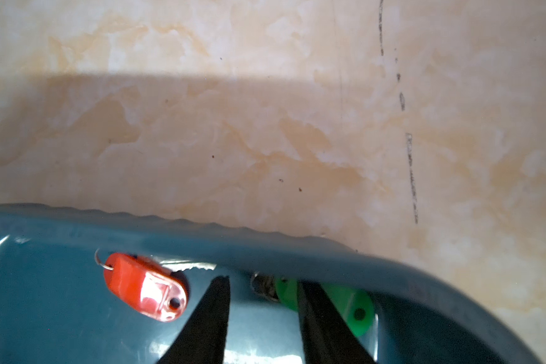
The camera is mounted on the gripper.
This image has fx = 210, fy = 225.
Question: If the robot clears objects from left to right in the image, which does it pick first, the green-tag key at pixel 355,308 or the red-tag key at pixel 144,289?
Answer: the red-tag key

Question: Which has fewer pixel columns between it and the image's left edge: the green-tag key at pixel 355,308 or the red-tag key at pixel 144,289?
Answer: the red-tag key

